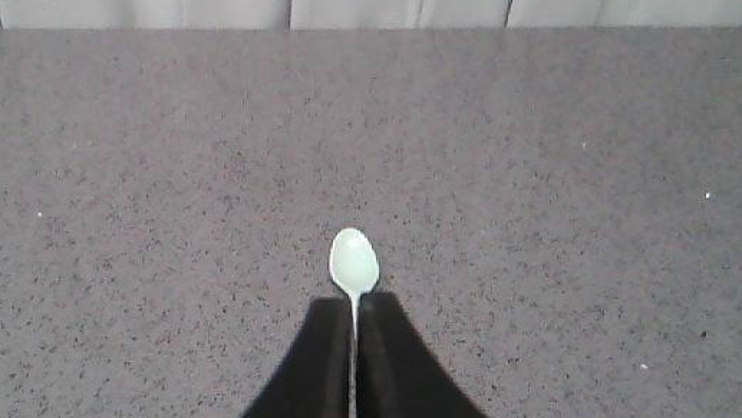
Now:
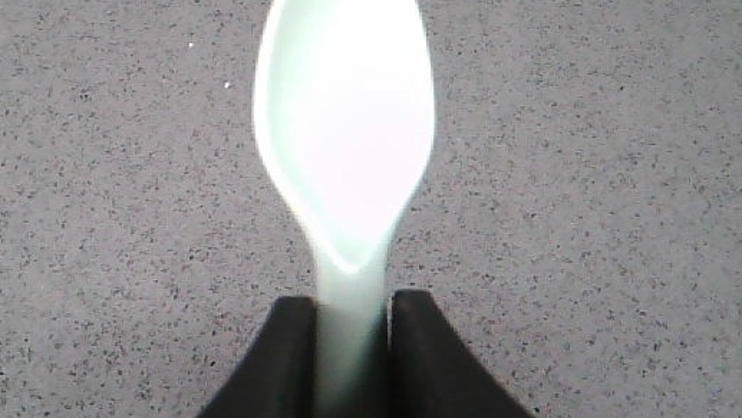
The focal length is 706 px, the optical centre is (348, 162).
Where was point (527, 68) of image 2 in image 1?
[498, 238]
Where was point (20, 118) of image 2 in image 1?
[46, 286]
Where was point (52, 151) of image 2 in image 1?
[73, 314]
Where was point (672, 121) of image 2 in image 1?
[630, 280]
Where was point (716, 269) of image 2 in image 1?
[691, 408]
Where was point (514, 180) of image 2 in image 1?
[496, 332]
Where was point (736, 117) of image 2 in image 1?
[686, 276]
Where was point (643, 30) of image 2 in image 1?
[594, 208]
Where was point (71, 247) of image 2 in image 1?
[85, 399]
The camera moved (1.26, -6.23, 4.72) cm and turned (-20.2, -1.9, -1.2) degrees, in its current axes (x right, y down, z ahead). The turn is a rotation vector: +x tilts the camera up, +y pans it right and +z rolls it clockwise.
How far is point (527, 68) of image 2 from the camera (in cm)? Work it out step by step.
Match in image 1: (498, 238)
Lens distortion: small
With the camera's turn undone = (498, 238) rotated by (20.2, 1.9, 1.2) degrees = (528, -12)
Parallax in y = -12 - 68 = -80 px
Pixels from centre = -12 - 162 = -174 px
Depth = (focal length * move down - pixels from centre * move ahead) / parallax = (706 * (-6.23) - (-174) * 4.72) / (-80) = (-4398.38 - (-821.28)) / (-80) = -3577.1 / (-80) = 44.7 cm
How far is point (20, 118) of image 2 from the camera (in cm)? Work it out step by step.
Match in image 1: (46, 286)
Lens distortion: small
With the camera's turn undone = (46, 286) rotated by (20.2, 1.9, 1.2) degrees = (73, 28)
Parallax in y = 28 - 118 = -90 px
Pixels from centre = 28 - 162 = -134 px
Depth = (focal length * move down - pixels from centre * move ahead) / parallax = (706 * (-6.23) - (-134) * 4.72) / (-90) = (-4398.38 - (-632.48)) / (-90) = -3765.9 / (-90) = 41.8 cm
